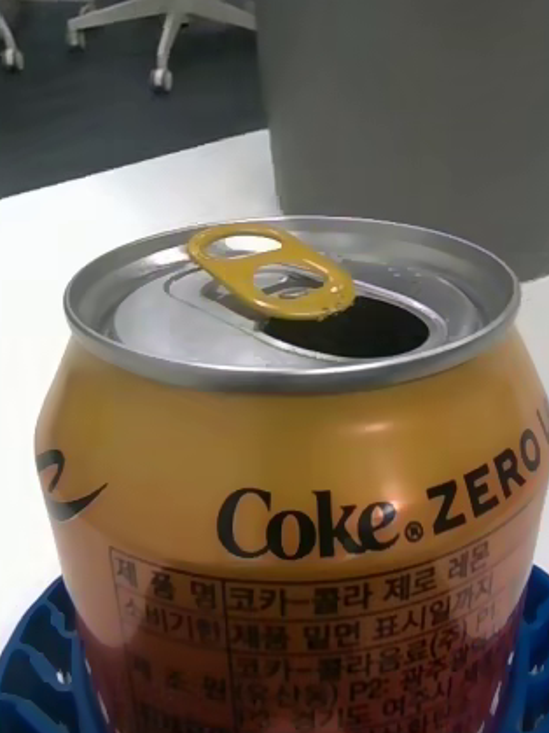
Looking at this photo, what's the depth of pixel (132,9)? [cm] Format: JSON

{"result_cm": 217.1}

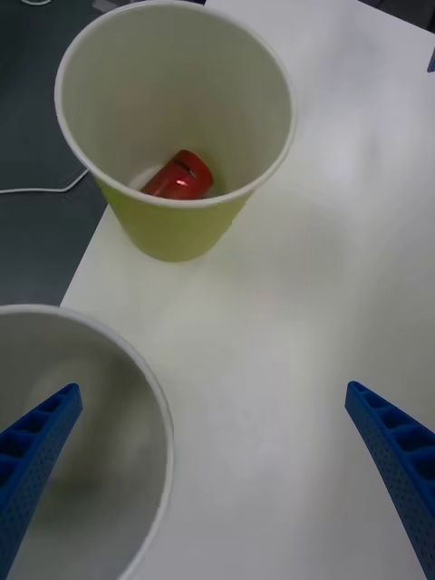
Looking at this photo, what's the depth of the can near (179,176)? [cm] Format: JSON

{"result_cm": 49.8}

